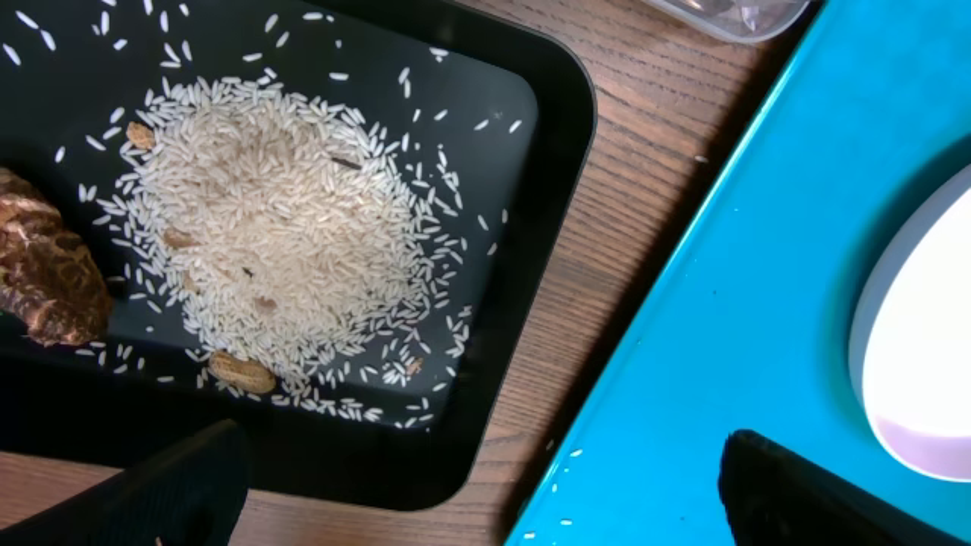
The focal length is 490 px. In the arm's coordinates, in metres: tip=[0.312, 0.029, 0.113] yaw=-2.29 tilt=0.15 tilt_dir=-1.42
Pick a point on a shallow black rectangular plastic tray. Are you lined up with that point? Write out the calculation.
Shallow black rectangular plastic tray: pixel (93, 416)
Spot straight below the gripper: (457, 262)
Offset right in the picture ~ -0.150 m
Offset up in the picture ~ -0.060 m
Picture right, in the arm's axes = (cos(yaw), sin(yaw)) = (cos(-2.29), sin(-2.29)) = (-0.659, -0.752)
Picture up, in the arm's axes = (-sin(yaw), cos(yaw)) = (0.752, -0.659)
Move = offset right * picture right + offset up * picture up = -0.150 * (-0.659, -0.752) + (-0.060) * (0.752, -0.659) = (0.054, 0.152) m
Target = tip + move = (0.312, 0.029) + (0.054, 0.152) = (0.366, 0.181) m
Distance to move = sqrt(0.054**2 + 0.152**2) = 0.161 m
Lined up (within 0.02 m)? 0.161 >= 0.02, so no
